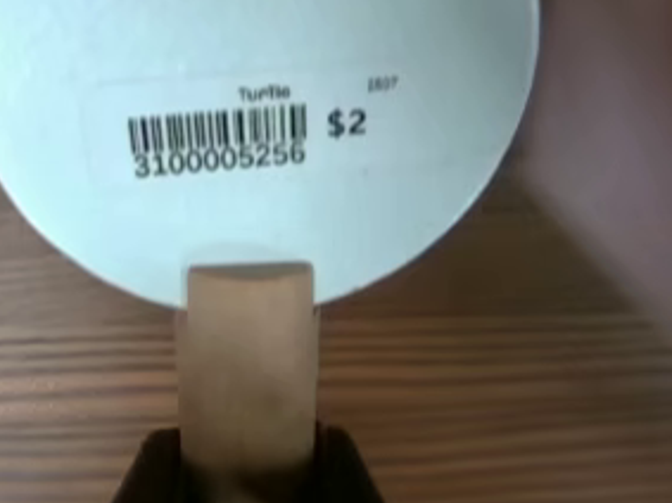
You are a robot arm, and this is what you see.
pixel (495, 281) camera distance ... 21 cm
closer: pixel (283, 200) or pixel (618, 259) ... Pixel (283, 200)
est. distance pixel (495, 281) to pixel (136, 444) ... 11 cm
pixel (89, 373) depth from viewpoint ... 20 cm
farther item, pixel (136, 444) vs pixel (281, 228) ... Pixel (136, 444)
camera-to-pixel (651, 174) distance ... 20 cm
